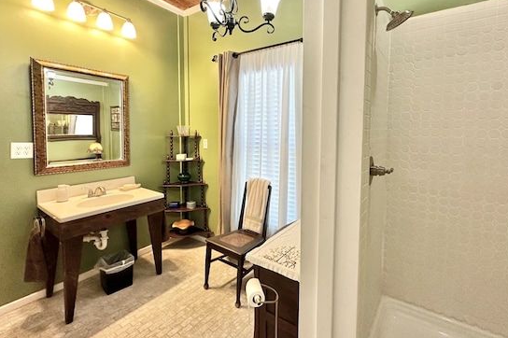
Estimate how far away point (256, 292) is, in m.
0.944
